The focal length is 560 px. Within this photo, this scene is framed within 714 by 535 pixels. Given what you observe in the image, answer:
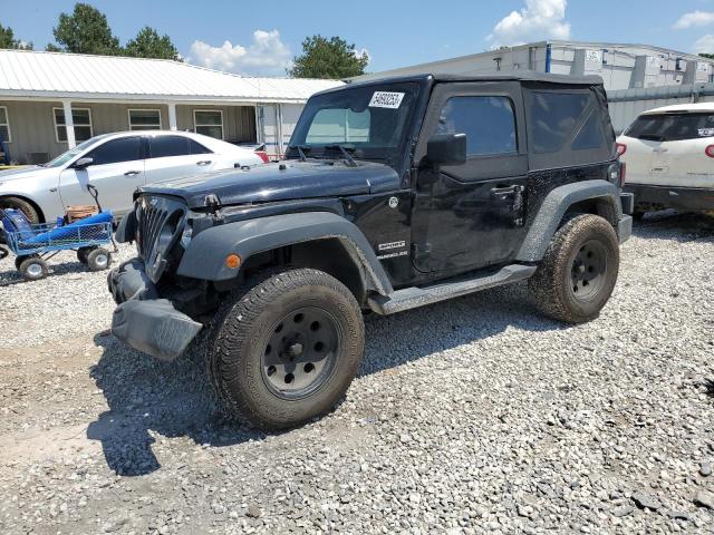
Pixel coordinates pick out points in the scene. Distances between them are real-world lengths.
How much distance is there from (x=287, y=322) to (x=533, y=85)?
2.87m

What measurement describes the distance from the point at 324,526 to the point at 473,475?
2.66ft

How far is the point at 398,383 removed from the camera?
3.84 meters

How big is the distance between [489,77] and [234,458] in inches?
125

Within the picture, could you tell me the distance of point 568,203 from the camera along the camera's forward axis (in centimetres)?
455

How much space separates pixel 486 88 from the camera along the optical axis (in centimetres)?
419

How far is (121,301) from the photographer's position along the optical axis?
3.65 meters

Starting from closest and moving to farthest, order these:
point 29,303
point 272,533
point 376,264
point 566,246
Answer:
1. point 272,533
2. point 376,264
3. point 566,246
4. point 29,303

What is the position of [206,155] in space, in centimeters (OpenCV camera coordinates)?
(-256, -191, 956)

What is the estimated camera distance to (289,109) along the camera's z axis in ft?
73.7

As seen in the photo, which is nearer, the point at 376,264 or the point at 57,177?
the point at 376,264

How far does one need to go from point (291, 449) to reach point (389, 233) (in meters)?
1.49

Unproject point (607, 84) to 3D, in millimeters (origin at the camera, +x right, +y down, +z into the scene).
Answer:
(8158, -5978, 18281)

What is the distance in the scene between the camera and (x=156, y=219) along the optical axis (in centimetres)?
362

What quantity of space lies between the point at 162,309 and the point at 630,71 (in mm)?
20023

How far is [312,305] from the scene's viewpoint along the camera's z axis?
3.21 metres

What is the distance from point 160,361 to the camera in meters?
4.27

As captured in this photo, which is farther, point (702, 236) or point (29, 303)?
point (702, 236)

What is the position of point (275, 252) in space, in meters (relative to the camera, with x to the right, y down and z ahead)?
(-0.51, -0.09, 3.48)

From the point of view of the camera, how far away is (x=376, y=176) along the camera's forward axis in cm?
362

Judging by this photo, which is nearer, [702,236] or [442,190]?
[442,190]

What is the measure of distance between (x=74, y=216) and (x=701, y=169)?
28.1 ft

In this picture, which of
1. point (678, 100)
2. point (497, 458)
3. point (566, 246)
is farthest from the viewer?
point (678, 100)
